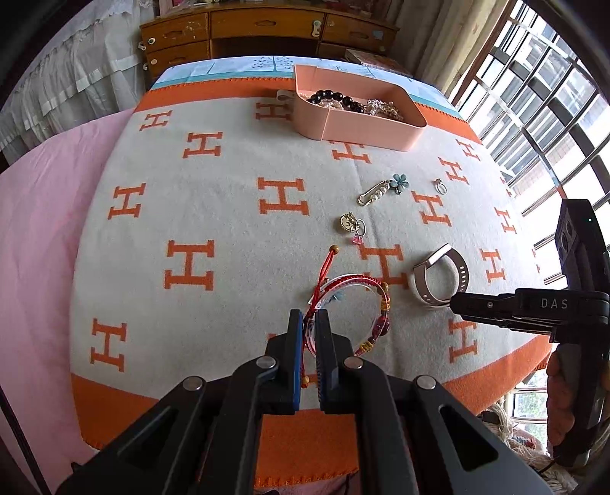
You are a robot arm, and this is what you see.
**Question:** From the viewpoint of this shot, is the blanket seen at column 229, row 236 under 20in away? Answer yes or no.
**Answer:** Yes.

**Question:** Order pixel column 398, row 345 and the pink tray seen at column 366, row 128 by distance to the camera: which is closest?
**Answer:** pixel column 398, row 345

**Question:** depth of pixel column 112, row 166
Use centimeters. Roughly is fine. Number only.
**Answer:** 21

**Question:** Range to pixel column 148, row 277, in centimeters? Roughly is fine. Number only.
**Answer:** 17

